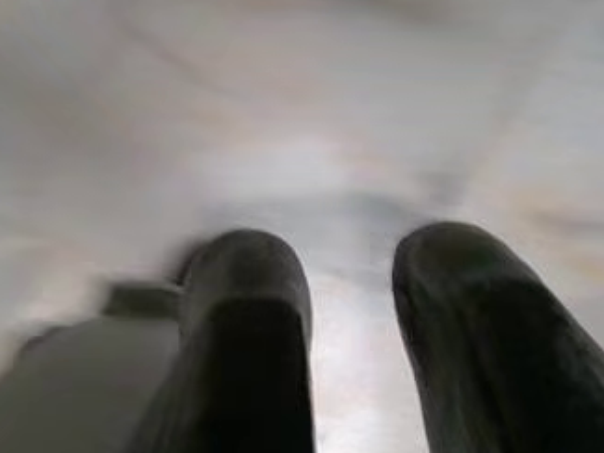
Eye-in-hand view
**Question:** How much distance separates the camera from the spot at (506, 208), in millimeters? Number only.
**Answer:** 631

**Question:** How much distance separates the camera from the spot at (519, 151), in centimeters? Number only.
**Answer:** 63.2

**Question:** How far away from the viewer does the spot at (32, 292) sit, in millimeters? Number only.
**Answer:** 605

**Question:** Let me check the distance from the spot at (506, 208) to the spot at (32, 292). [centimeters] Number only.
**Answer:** 39.8

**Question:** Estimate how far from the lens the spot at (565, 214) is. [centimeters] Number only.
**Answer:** 63.6

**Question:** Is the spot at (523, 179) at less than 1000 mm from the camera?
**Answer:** Yes.

